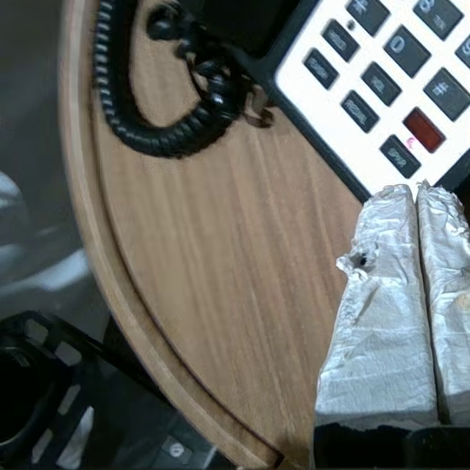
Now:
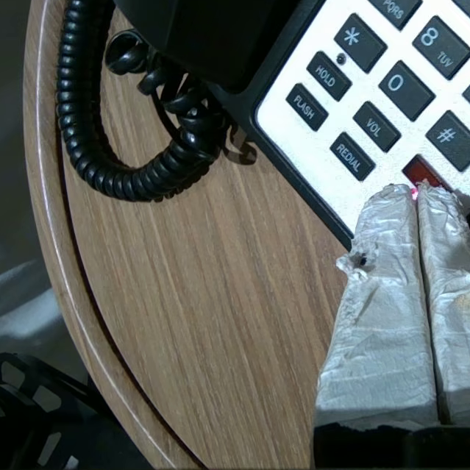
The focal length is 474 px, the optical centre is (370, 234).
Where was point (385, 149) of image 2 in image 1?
[388, 103]
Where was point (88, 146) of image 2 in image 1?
[120, 105]
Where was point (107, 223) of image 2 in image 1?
[134, 174]
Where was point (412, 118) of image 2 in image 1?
[411, 75]
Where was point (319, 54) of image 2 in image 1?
[332, 21]
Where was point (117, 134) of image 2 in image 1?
[146, 95]
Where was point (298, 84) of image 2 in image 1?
[313, 49]
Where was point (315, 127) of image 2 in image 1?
[327, 86]
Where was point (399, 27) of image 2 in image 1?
out of view
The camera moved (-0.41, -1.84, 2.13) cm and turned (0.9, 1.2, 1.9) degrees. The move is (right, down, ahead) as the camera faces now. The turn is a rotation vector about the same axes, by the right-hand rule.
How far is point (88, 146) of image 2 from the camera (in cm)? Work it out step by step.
Same point in image 1: (120, 105)
Lens distortion: small
Corrected for the turn = (120, 105) rotated by (-0.9, -1.2, -1.9) degrees = (104, 120)
Parallax in y = 120 − 146 = -26 px
Pixels from centre = 120 − 234 = -114 px
Depth = (focal length × move down − pixels from centre × move ahead) ÷ parallax = (474 × (-1.84) − (-114) × 2.13) ÷ (-26) = (-872.16 − (-242.82)) ÷ (-26) = -629.34 ÷ (-26) = 24.2 cm
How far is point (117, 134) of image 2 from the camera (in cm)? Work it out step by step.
Same point in image 1: (146, 95)
Lens distortion: small
Corrected for the turn = (146, 95) rotated by (-0.9, -1.2, -1.9) degrees = (130, 109)
Parallax in y = 109 − 134 = -25 px
Pixels from centre = 109 − 234 = -125 px
Depth = (focal length × move down − pixels from centre × move ahead) ÷ parallax = (474 × (-1.84) − (-125) × 2.13) ÷ (-25) = (-872.16 − (-266.25)) ÷ (-25) = -605.91 ÷ (-25) = 24.2 cm
